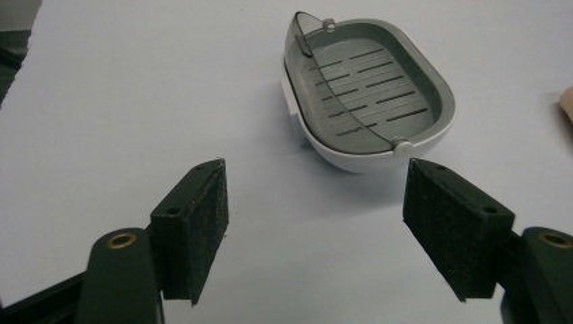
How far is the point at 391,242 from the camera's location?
0.167 meters

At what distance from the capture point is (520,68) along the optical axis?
0.291m

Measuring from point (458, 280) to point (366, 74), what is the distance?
15.6 centimetres

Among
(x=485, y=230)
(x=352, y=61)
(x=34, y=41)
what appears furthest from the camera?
(x=34, y=41)

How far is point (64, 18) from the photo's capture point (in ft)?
0.943

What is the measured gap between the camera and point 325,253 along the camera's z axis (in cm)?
16.1

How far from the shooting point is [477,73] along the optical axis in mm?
280

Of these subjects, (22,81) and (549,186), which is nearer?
(549,186)

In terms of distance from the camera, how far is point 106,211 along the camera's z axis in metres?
0.167

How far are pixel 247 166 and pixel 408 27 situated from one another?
259 mm

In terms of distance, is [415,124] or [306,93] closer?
[415,124]

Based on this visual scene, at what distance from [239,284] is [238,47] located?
0.214 m

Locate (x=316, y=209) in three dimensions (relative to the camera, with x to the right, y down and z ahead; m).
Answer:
(0.018, 0.029, 0.177)

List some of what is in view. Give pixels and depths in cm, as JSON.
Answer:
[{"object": "dish", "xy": [369, 95], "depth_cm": 19.2}]

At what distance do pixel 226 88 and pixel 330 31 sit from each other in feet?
0.304

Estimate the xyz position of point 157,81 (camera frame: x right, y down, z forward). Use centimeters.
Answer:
(-10.5, -6.6, 23.8)

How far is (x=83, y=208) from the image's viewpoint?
0.167 metres

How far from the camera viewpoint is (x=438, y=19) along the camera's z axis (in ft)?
1.129
